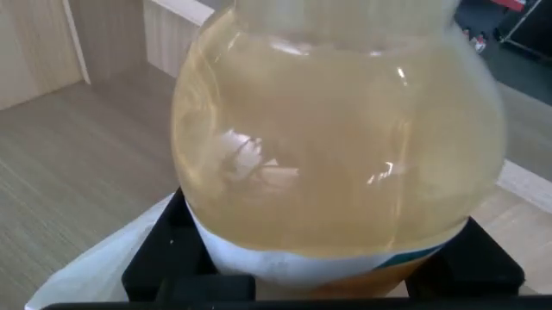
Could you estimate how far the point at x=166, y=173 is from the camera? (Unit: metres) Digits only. 0.459
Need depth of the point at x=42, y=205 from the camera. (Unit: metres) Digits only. 0.377
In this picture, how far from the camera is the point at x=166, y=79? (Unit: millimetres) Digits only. 618
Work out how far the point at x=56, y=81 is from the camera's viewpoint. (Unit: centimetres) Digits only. 51.2
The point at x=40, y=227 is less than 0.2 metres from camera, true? nope
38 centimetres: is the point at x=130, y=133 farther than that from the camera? yep
